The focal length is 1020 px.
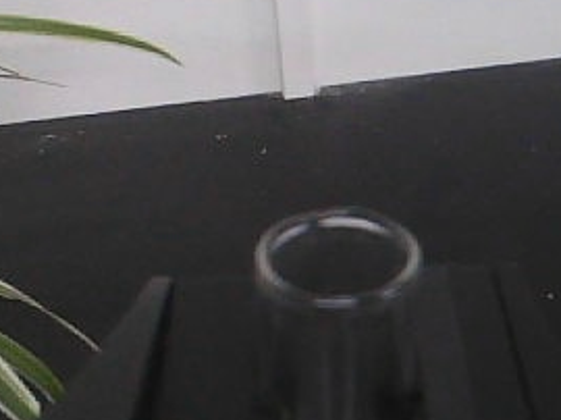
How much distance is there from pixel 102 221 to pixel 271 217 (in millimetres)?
110

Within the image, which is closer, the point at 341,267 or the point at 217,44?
the point at 341,267

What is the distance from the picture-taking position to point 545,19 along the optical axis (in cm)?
79.9

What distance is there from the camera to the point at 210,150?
742 mm

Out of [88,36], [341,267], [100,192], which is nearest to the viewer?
[341,267]

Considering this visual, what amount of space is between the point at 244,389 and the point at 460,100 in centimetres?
69.8

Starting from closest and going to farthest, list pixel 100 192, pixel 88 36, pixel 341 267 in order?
pixel 341 267
pixel 88 36
pixel 100 192

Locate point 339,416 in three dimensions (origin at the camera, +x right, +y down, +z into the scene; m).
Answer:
(0.006, 0.019, 0.097)

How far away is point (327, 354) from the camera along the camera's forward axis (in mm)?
95

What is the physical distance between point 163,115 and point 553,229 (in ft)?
1.03

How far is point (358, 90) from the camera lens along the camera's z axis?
2.621 feet

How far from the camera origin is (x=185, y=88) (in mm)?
798

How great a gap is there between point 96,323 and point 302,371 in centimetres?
52.1

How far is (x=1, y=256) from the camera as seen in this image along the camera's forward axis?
0.66 meters

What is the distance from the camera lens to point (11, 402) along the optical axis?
0.34 metres

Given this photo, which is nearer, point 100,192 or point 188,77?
point 100,192

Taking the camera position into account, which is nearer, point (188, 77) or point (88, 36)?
point (88, 36)

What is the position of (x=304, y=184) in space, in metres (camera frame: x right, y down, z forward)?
(0.016, -0.017, 0.699)

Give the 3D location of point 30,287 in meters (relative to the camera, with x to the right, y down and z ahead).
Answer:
(-0.149, 0.046, 0.634)

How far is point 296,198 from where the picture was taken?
0.69 m

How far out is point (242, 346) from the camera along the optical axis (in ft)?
0.33

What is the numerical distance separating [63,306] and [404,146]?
260mm
